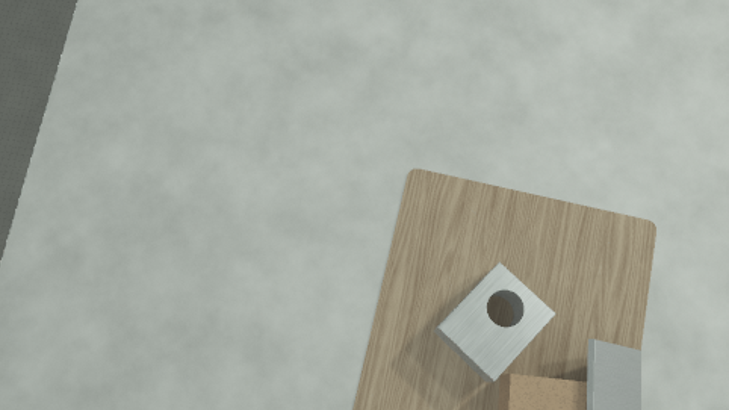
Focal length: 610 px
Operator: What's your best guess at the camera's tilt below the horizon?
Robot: about 74 deg
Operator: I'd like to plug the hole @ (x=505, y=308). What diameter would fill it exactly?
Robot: about 36 mm
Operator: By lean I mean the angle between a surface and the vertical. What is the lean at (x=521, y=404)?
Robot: about 90 deg
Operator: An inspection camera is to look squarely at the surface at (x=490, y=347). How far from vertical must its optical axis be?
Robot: about 0 deg
